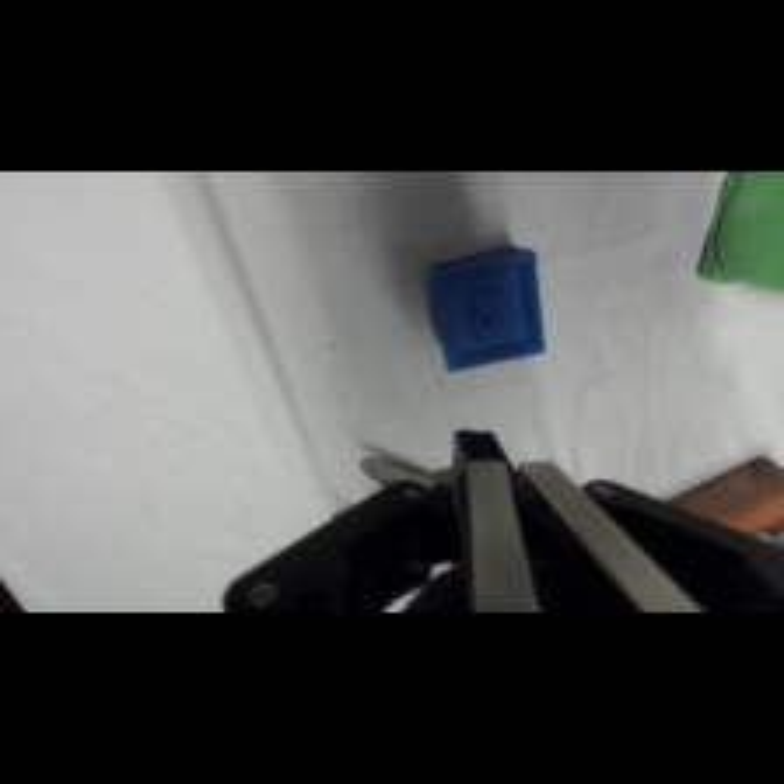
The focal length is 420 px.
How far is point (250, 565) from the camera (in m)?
0.36
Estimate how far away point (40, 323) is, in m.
0.29
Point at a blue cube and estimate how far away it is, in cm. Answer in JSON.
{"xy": [488, 309], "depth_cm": 22.9}
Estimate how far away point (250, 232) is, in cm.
26.5
